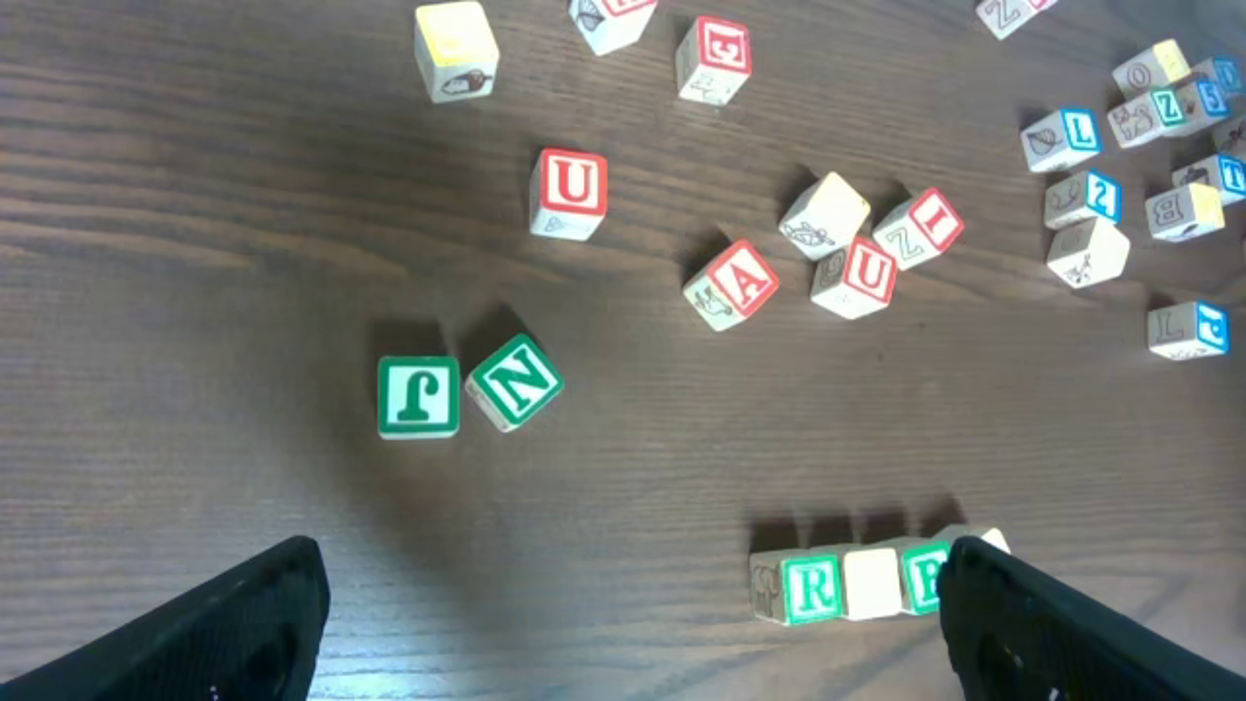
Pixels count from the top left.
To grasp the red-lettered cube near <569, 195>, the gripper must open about 1.3 inches.
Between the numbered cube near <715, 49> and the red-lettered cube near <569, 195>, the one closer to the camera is the red-lettered cube.
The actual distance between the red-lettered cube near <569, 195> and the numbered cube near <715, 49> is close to 4.7 inches.
